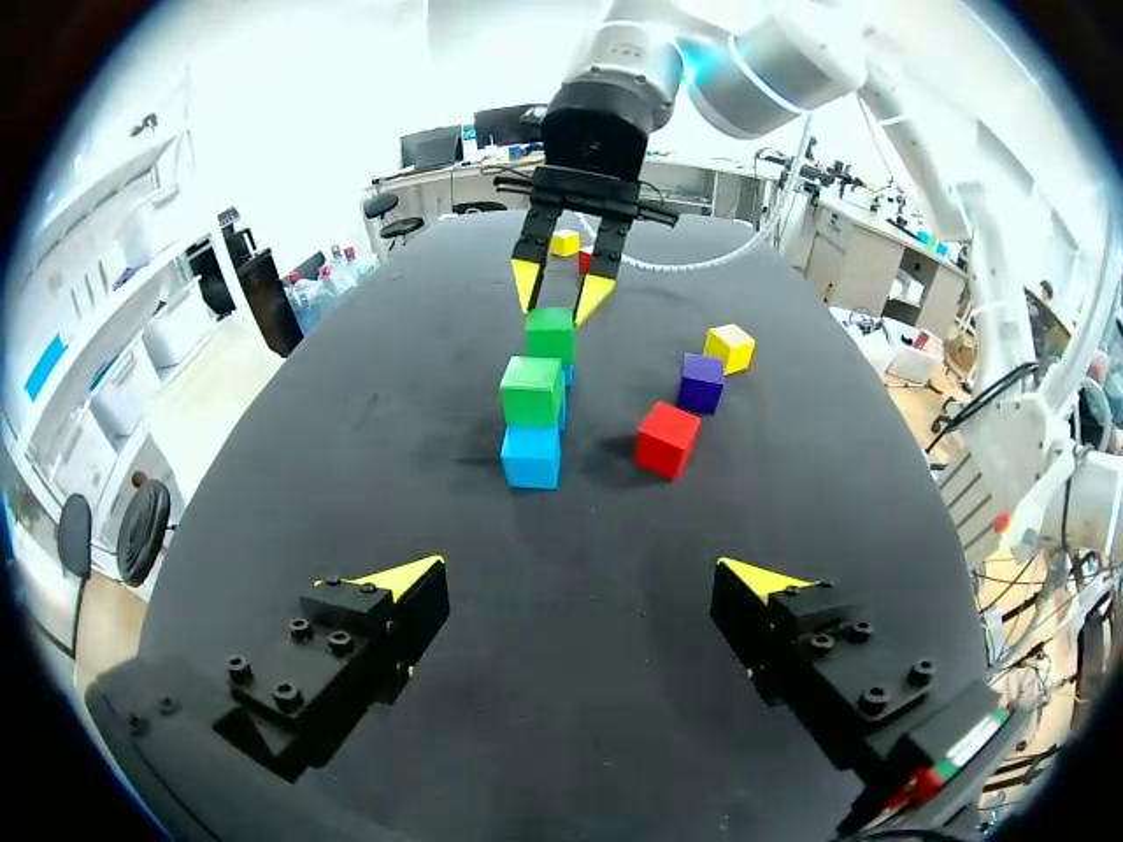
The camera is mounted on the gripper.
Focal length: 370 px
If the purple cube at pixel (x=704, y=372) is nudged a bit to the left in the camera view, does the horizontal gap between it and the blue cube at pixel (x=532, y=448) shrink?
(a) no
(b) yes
(b) yes
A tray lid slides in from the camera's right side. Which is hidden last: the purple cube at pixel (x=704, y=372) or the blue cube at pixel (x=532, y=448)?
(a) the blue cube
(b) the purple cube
(a) the blue cube
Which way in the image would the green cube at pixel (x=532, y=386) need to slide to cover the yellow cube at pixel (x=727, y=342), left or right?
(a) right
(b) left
(a) right
